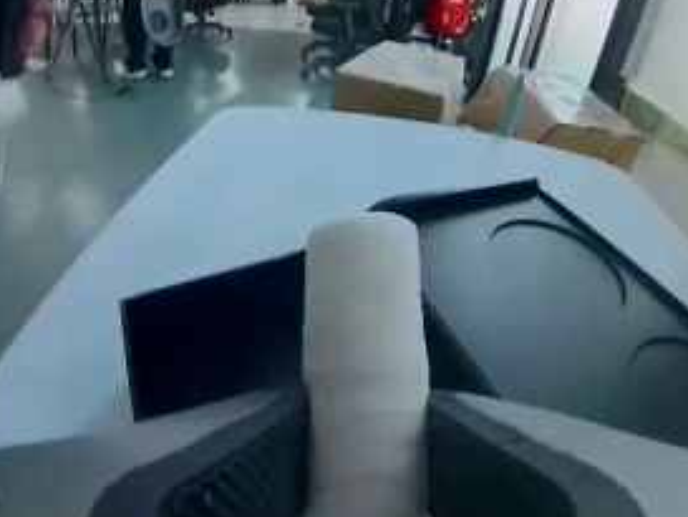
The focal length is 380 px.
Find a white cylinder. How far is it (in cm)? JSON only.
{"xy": [366, 369], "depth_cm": 9.4}
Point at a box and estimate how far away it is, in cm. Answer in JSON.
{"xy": [558, 114], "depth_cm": 88.1}
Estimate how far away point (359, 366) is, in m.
0.094
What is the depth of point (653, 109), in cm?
116.6
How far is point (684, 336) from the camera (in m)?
0.166
